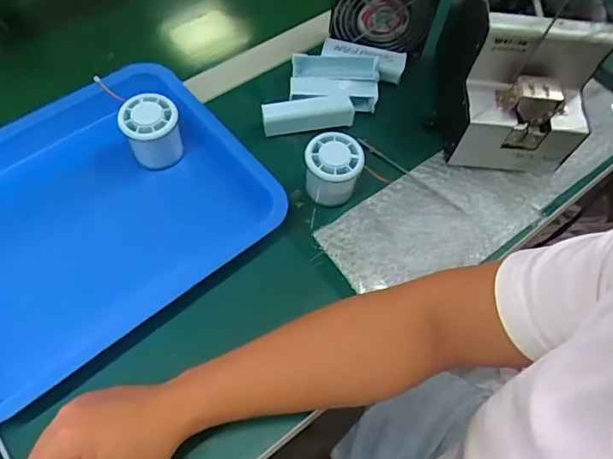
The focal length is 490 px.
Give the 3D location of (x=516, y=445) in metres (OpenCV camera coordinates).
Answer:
(0.132, 0.136, 0.308)

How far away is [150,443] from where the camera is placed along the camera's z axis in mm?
352

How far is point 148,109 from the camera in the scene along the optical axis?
19.39 inches

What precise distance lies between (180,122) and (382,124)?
0.747 feet

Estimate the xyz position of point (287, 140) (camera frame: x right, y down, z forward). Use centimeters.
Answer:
(-2.1, -10.1, 55.5)

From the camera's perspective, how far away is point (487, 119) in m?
0.485

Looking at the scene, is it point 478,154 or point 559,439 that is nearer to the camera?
point 559,439

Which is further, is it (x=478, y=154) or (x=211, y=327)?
(x=478, y=154)

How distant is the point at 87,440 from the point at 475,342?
288 millimetres

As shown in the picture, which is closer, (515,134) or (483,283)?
(483,283)

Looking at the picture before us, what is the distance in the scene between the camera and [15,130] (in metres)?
0.510

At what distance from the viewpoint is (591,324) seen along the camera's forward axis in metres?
0.289

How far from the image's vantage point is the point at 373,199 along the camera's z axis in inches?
20.37

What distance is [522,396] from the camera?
31.6cm

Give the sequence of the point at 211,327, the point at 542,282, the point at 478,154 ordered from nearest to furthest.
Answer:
the point at 542,282 → the point at 211,327 → the point at 478,154

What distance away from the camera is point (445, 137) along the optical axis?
1.834 feet

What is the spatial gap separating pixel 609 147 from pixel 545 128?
14.3 centimetres

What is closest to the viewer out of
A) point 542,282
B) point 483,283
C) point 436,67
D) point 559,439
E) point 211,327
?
point 559,439

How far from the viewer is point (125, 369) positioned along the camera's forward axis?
1.423 ft

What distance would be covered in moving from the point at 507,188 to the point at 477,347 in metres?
0.233

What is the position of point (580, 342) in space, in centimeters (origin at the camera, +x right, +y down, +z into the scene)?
(16.3, 6.7, 29.2)

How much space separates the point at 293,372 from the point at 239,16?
1.085 meters

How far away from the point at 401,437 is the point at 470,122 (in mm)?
356
